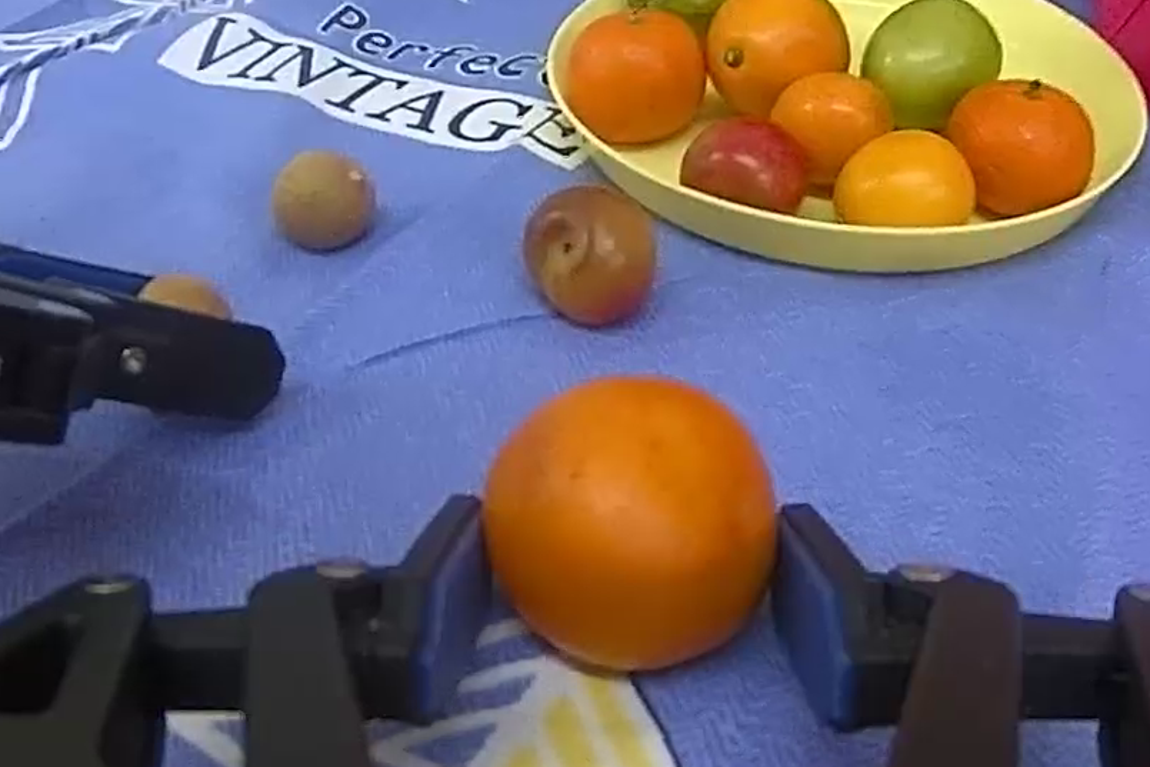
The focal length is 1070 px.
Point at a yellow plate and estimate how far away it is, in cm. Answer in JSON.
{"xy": [1116, 64], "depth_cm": 30.9}
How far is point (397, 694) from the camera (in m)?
0.093
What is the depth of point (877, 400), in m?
0.212
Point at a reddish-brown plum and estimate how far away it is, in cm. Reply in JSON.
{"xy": [590, 253], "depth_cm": 22.8}
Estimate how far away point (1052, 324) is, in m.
0.233
